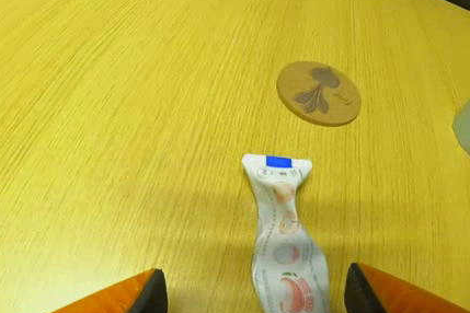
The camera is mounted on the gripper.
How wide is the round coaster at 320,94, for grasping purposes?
~8 cm.
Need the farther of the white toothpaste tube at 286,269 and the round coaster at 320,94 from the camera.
The round coaster.
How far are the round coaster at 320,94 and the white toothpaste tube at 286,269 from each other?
~18 cm.
